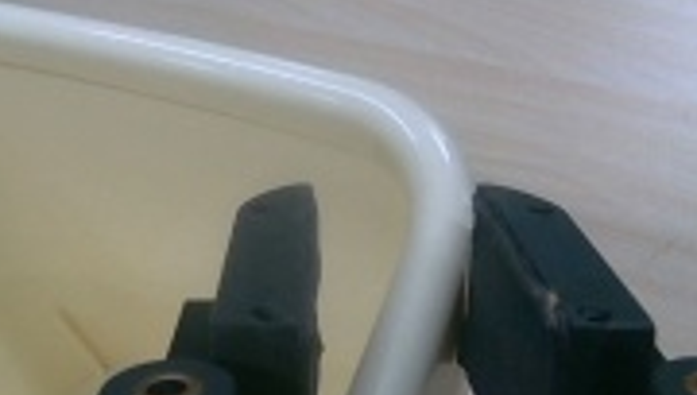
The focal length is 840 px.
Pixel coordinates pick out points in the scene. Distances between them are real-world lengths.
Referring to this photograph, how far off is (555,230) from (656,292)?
19.2 cm

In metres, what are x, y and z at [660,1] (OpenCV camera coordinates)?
(0.126, -0.080, 0.347)

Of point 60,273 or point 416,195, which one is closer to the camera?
point 416,195

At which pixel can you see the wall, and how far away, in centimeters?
[408, 315], 9.2 centimeters

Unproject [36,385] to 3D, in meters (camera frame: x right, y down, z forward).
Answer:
(-0.096, 0.058, 0.255)

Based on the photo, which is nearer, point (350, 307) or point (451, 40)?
point (350, 307)

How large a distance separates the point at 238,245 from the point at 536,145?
23.9 cm

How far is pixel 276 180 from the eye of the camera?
6.07 inches

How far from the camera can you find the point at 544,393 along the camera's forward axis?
0.248 ft

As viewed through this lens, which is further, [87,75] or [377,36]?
[377,36]

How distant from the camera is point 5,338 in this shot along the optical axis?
23.9 centimetres

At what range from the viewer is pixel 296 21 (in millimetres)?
383

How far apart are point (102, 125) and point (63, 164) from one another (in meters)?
0.02

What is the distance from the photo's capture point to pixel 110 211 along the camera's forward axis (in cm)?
19.2

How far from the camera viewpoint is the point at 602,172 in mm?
297

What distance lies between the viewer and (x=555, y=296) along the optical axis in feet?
0.25

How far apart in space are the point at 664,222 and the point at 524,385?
8.57 inches

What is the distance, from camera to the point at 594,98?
0.32 m
